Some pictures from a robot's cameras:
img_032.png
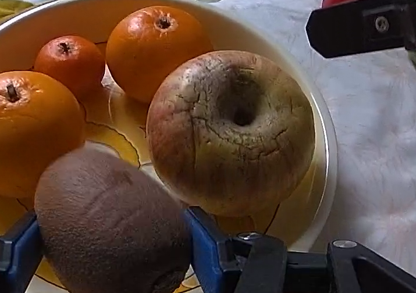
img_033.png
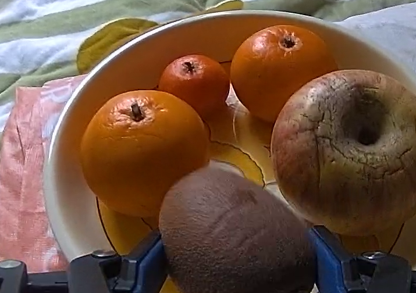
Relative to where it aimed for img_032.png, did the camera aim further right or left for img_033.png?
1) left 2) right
1
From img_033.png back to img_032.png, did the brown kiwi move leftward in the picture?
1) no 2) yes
2
